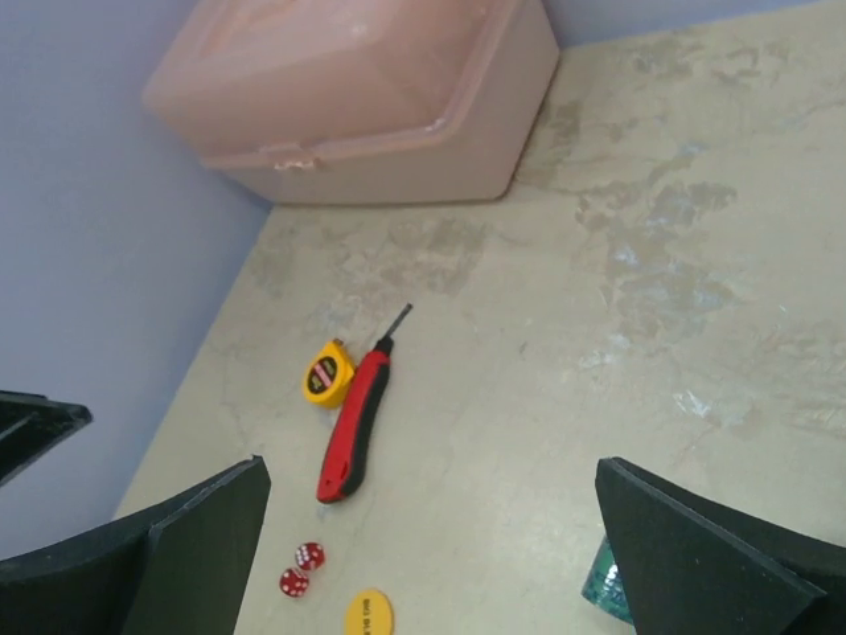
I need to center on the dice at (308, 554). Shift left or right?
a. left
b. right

a

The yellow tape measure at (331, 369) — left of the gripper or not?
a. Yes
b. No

a

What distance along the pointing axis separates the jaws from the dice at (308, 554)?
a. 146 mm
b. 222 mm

a

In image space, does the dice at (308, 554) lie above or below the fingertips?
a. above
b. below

b

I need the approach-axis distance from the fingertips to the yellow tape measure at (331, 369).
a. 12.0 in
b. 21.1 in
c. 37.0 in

a

